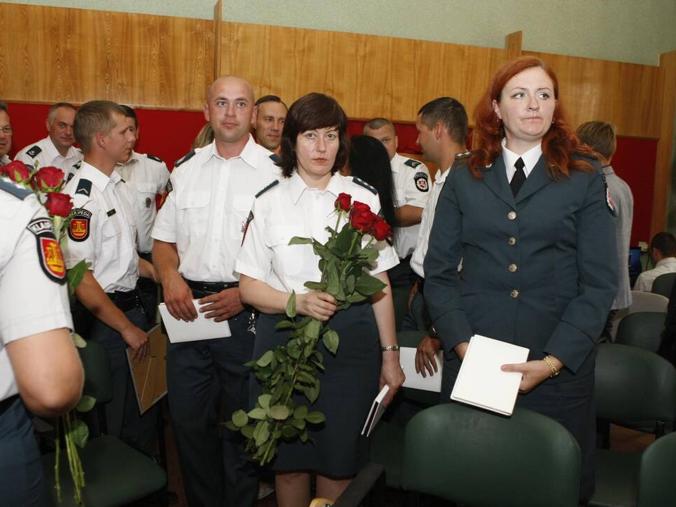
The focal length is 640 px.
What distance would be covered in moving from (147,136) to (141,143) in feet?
0.27

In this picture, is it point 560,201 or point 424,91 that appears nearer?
point 560,201

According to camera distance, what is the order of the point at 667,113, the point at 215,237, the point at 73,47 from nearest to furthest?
1. the point at 215,237
2. the point at 73,47
3. the point at 667,113

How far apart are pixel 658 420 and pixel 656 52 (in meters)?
6.23

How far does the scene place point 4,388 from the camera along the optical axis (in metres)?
1.25

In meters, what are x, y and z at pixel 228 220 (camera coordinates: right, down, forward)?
(-0.48, -0.14, 2.77)

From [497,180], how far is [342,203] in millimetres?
491

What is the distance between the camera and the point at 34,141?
536 centimetres

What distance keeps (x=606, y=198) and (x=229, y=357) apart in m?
1.62

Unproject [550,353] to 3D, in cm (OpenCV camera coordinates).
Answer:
(62, 29, 188)

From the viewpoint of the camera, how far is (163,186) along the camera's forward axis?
4656 millimetres

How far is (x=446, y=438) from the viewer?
6.04ft

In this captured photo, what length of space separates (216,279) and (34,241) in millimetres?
1604

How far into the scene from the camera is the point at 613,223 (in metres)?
1.96

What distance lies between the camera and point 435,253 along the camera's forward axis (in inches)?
83.2

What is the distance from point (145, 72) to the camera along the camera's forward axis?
5513 mm

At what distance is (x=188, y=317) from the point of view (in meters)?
2.69

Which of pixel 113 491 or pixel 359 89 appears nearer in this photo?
pixel 113 491

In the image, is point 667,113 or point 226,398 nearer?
point 226,398

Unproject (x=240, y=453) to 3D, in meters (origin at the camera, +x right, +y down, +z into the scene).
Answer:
(-0.42, 0.85, 2.72)

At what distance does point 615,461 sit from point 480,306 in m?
1.05

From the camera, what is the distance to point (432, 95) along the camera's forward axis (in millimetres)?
6272

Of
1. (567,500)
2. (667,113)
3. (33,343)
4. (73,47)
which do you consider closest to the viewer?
(33,343)
